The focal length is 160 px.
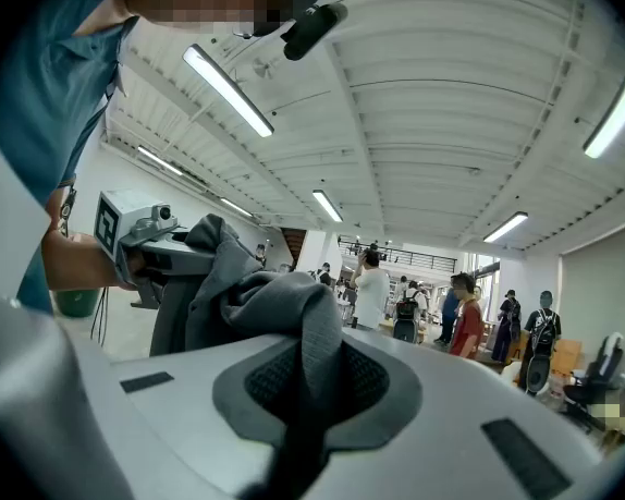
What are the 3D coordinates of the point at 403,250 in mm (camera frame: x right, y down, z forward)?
(2837, 5, 4724)

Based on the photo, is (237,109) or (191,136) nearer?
(237,109)

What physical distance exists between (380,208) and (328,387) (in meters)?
3.189

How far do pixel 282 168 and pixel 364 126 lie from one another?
1.621m

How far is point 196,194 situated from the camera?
4.137 m

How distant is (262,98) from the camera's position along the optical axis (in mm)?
1359

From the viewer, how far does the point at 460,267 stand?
14.337 ft

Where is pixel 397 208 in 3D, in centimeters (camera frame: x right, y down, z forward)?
(162.0, -79.1, 285.3)

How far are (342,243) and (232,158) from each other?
147.06 inches

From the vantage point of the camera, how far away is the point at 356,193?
9.262ft

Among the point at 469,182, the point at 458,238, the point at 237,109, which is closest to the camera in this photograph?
the point at 237,109

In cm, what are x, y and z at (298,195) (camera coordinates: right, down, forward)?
(-31.0, -120.9, 356.7)

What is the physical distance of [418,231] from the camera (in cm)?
344.0

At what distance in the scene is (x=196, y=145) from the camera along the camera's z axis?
2.376 metres

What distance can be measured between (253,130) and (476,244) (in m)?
4.935

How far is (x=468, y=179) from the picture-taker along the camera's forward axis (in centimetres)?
148.6

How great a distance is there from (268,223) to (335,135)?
3508 millimetres

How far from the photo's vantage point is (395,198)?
2.574 metres

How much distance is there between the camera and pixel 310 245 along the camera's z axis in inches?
178.56

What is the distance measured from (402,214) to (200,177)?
16.195 ft

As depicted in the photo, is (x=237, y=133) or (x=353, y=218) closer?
(x=237, y=133)

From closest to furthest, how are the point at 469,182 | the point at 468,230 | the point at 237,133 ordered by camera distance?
the point at 469,182, the point at 237,133, the point at 468,230
